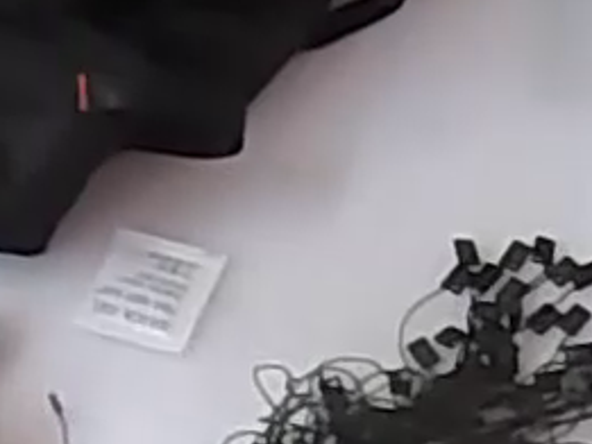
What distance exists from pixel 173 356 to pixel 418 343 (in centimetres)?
7.9

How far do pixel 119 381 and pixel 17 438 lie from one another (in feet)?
0.12

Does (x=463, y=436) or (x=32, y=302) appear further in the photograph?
(x=32, y=302)

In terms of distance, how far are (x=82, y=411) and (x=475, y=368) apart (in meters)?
0.12

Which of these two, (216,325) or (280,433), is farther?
(216,325)

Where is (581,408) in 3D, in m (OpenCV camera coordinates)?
(0.087, 0.057, 0.435)

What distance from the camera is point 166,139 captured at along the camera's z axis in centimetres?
47.8

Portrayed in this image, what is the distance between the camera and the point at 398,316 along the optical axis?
47.3 cm

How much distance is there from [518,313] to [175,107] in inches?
5.02

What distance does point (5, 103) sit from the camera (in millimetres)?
479

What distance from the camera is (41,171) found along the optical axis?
46.7 cm

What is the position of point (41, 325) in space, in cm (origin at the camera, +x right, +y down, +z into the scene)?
(-8.2, 3.4, 47.9)

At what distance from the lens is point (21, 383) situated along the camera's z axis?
0.47 meters

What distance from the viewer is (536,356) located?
1.467 feet

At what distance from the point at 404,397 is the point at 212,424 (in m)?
0.06

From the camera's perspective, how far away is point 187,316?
0.48 meters

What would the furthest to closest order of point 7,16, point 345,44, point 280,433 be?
point 345,44 → point 7,16 → point 280,433

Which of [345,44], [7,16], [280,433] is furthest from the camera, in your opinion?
[345,44]

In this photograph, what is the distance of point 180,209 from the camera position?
19.72 inches

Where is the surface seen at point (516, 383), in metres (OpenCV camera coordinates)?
(0.067, 0.050, 0.441)

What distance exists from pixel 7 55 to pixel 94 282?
78 mm

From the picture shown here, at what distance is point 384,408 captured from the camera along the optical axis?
44.2 centimetres
